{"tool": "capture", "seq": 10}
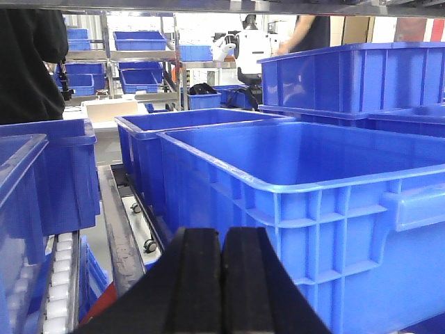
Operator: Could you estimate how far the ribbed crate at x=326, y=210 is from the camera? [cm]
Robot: I'd say 26.5 centimetres.
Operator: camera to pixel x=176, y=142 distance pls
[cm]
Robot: Estimated at 48.2 centimetres.
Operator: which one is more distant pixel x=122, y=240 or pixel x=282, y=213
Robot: Pixel x=122, y=240.
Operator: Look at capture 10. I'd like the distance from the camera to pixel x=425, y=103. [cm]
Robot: It's 83.4 centimetres away.
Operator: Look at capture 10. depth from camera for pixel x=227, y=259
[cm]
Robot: It's 9.3 centimetres away.
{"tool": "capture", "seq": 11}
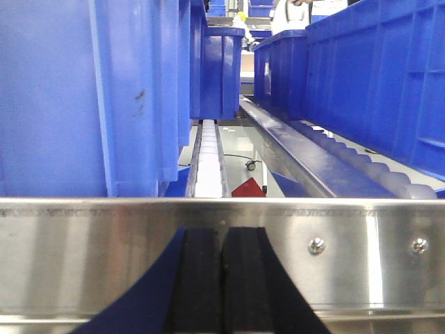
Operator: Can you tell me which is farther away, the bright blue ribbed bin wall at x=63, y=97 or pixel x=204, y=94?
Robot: Pixel x=204, y=94, by depth.
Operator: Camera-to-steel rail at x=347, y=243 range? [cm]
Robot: That's 20.6 centimetres.
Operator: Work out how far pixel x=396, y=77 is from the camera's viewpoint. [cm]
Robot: Its depth is about 32.7 centimetres.
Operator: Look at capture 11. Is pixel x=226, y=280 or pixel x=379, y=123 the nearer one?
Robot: It's pixel x=226, y=280.
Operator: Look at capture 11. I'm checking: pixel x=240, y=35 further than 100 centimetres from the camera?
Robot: No.
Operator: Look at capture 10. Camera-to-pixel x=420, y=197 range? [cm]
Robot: It's 27.4 centimetres away.
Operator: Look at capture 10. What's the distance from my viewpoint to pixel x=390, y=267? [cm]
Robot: It's about 30.6 centimetres away.
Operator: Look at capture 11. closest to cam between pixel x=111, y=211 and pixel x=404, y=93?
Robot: Pixel x=111, y=211 is nearer the lens.
